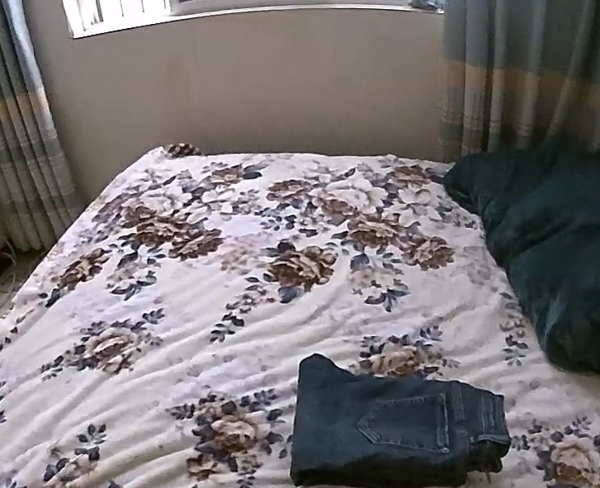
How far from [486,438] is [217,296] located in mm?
655

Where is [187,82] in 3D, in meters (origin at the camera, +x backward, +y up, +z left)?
(-1.905, 0.649, 0.421)

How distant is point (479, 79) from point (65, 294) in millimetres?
1410

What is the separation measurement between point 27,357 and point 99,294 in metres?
0.228

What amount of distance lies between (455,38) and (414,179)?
1.734ft

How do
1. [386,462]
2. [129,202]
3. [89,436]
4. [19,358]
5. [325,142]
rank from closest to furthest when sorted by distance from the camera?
1. [386,462]
2. [89,436]
3. [19,358]
4. [129,202]
5. [325,142]

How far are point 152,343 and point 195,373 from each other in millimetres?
131

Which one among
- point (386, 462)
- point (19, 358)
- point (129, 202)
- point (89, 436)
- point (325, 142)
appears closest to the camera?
point (386, 462)

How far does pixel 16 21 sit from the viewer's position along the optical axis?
1678 millimetres

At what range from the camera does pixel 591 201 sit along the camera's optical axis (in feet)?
3.331

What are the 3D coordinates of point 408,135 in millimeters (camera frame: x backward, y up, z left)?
(-1868, 419, -407)

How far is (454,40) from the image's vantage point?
1.551 m

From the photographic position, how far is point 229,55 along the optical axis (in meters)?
1.825

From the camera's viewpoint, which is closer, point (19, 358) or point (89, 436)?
point (89, 436)

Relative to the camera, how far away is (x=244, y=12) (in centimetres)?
172.5

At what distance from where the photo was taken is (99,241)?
131.9 centimetres

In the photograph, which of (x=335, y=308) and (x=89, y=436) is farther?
(x=335, y=308)

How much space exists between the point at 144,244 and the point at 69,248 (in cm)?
23.8

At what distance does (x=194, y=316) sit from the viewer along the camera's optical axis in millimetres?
1027

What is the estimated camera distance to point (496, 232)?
1198 mm

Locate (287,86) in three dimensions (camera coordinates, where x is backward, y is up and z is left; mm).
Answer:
(-1852, 598, 38)

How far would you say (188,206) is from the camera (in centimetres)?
143.4

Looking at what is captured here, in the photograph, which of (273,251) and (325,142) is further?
(325,142)
